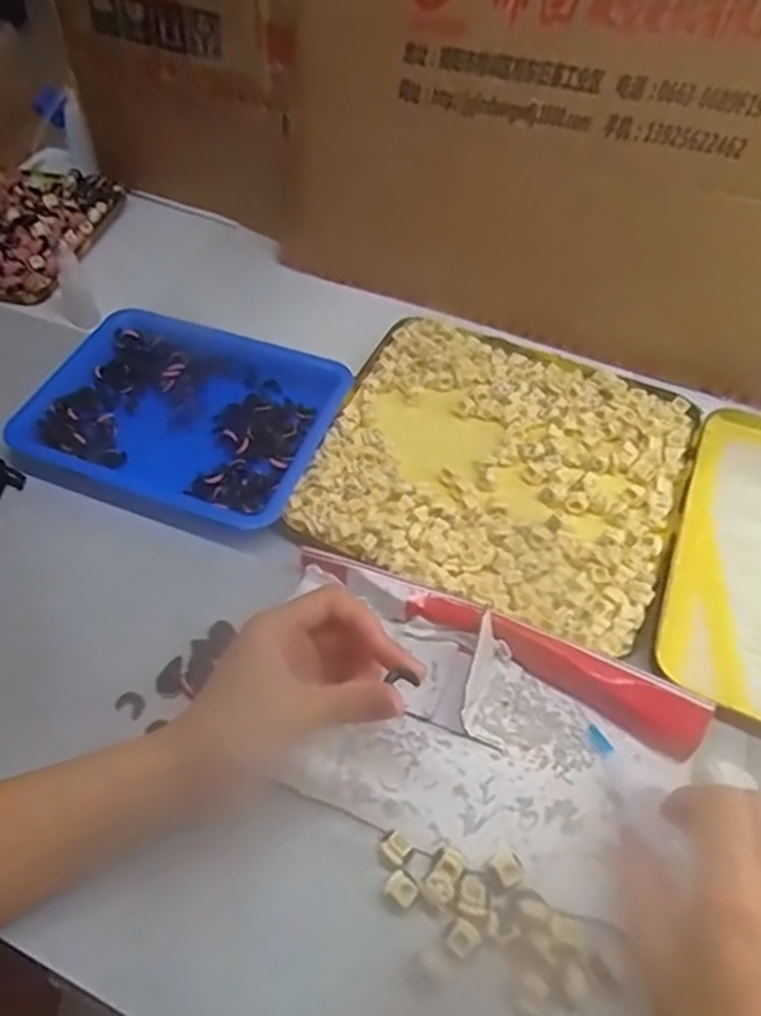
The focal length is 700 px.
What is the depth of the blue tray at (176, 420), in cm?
52.0
